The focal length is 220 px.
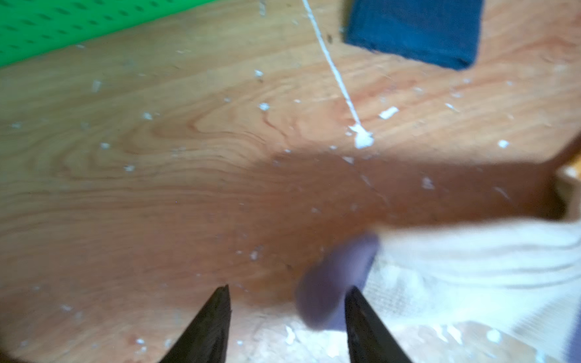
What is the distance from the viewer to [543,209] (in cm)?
12.7

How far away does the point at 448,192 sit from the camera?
0.12 metres

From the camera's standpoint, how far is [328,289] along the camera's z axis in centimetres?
11.7

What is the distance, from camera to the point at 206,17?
0.391 feet

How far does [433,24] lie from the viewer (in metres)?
0.12

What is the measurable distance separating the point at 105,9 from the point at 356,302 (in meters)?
0.16

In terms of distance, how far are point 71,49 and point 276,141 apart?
0.12 meters

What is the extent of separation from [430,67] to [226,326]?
162mm

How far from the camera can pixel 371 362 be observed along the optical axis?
68 mm

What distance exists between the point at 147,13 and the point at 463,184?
0.18 metres

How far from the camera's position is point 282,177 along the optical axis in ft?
0.39

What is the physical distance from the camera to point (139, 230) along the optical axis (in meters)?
0.12

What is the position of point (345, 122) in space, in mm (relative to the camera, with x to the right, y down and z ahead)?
(30, -31, 122)

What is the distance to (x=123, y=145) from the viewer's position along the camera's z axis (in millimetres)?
115

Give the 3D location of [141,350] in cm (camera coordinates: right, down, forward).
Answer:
(-7.6, 8.1, 11.4)

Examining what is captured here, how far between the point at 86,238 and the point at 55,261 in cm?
1.9

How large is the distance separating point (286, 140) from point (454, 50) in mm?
99

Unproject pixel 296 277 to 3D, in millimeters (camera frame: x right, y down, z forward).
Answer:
(3, 47, 119)
